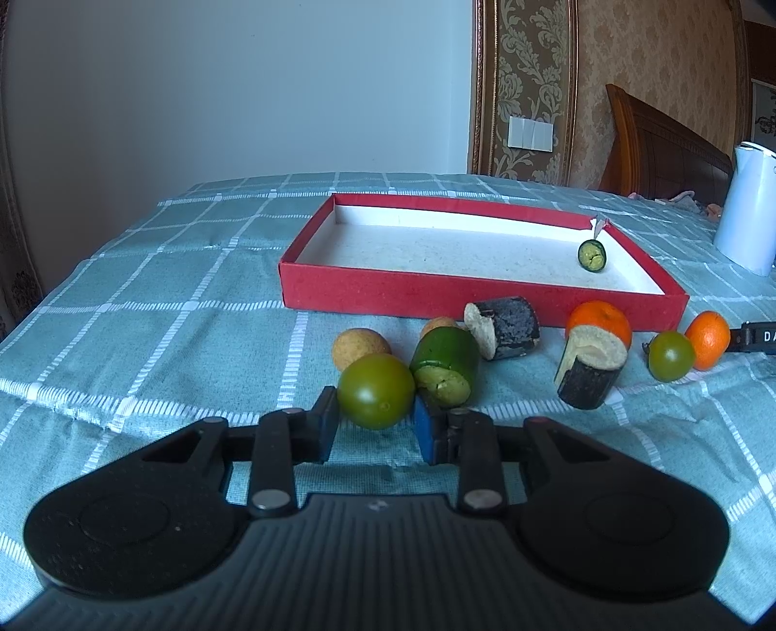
1. Seen from the camera, which is farther off, the teal woven cloth or the round green fruit at 376,390?
The farther one is the teal woven cloth.
2. Give your best guess for how wide the round green fruit at 376,390 is.
Somewhere near 3.0 cm.
